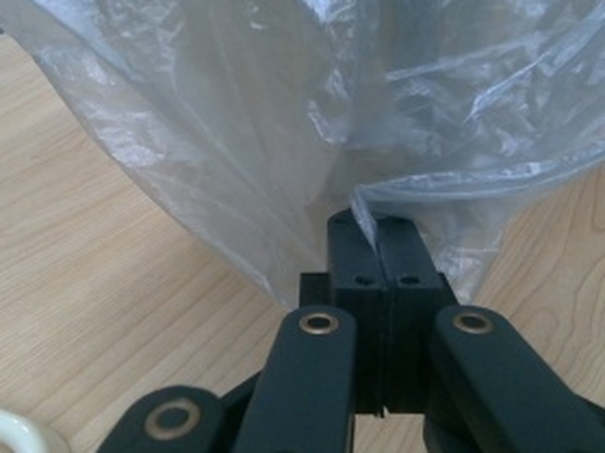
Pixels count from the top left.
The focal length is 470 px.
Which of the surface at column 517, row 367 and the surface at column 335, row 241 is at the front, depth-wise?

The surface at column 517, row 367.

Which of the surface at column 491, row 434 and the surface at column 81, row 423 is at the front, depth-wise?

The surface at column 491, row 434.

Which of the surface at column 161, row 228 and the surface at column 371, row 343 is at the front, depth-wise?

The surface at column 371, row 343.

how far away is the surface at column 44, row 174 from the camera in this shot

0.278 m.

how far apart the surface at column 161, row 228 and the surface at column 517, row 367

0.206 m.

